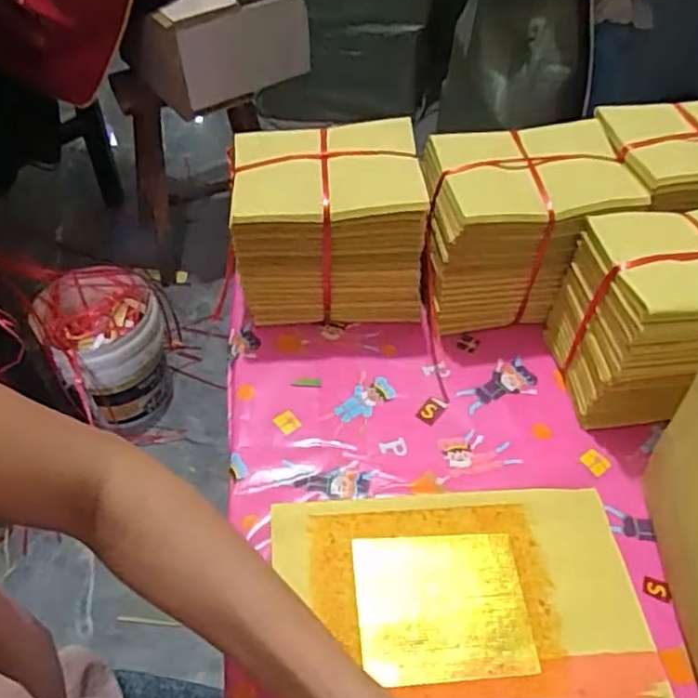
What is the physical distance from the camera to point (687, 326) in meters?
0.469

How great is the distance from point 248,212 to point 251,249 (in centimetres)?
4.0

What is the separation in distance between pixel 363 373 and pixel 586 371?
189 mm

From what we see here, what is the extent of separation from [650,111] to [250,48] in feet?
3.095

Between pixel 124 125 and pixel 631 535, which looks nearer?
pixel 631 535

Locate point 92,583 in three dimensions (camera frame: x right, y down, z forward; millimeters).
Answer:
(-492, 451, 1222)

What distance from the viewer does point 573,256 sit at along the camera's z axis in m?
0.554

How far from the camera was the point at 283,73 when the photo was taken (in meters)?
1.367

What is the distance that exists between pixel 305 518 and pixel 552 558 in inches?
6.65

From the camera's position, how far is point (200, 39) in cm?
130.2

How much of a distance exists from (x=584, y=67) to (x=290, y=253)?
91.6 centimetres

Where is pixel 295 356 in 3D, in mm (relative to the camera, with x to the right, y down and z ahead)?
(-50, 8, 603)

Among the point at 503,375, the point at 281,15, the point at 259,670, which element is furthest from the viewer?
the point at 281,15

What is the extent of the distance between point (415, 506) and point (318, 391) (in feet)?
0.537

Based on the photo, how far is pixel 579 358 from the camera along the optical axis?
0.549 metres

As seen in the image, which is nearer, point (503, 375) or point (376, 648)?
point (376, 648)

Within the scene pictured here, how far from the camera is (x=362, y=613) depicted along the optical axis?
405mm

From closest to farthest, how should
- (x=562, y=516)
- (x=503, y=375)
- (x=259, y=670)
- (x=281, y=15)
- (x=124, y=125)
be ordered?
(x=259, y=670), (x=562, y=516), (x=503, y=375), (x=281, y=15), (x=124, y=125)

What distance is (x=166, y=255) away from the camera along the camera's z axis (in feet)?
6.277

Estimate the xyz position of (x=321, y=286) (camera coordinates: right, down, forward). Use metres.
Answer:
(-0.026, -0.055, 0.591)

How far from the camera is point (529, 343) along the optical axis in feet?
2.010

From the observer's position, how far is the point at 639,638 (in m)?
0.398

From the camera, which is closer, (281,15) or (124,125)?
(281,15)
